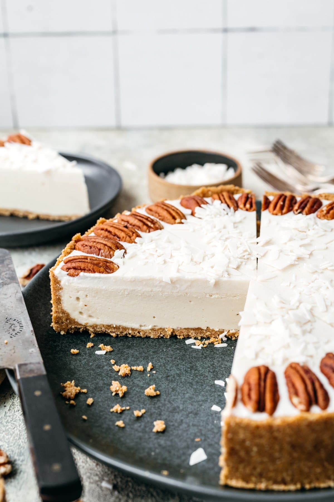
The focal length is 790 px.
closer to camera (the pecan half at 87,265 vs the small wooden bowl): The pecan half.
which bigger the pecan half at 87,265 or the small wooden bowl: The small wooden bowl.
